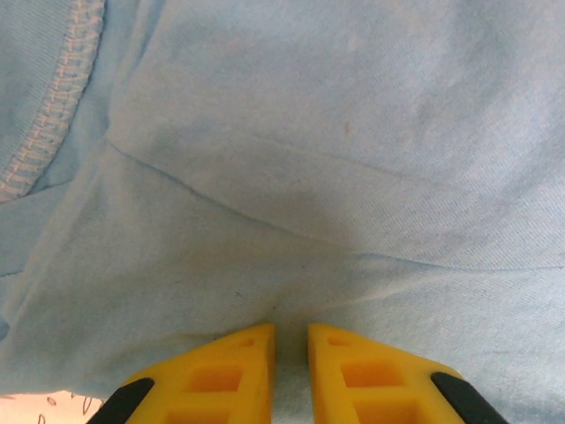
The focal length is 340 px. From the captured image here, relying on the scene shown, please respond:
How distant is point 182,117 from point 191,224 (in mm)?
26

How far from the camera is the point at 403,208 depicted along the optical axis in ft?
0.285

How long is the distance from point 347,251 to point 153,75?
2.49 inches

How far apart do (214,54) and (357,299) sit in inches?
2.79

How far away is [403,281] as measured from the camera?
9.2 centimetres

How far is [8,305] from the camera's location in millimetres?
92

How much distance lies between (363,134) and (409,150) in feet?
0.040

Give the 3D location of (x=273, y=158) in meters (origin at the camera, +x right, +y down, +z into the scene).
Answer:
(-0.003, -0.013, 0.083)

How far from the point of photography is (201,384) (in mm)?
71

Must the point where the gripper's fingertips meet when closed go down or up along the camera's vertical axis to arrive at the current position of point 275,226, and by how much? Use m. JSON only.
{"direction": "up", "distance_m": 0.031}

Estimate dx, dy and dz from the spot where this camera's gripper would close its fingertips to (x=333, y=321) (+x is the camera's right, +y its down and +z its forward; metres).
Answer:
(0.011, -0.004, 0.001)

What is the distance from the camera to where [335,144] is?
8.3cm

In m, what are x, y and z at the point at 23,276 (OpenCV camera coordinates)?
(-0.069, 0.017, 0.090)

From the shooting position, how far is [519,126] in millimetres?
82

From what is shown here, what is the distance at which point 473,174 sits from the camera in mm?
85

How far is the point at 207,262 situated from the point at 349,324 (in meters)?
0.042

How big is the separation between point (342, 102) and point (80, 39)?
0.199ft

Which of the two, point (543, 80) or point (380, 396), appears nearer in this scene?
point (380, 396)

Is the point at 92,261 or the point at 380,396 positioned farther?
the point at 92,261

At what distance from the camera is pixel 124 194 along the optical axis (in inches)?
3.34

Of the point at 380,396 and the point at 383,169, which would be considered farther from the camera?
the point at 383,169

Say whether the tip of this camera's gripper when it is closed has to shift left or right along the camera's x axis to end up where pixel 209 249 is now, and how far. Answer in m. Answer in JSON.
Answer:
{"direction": "left", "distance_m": 0.021}

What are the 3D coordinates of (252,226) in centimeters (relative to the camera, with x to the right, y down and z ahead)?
(-0.8, 0.4, 8.7)

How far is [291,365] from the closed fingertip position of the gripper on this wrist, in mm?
9

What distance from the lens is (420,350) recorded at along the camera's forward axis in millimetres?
97
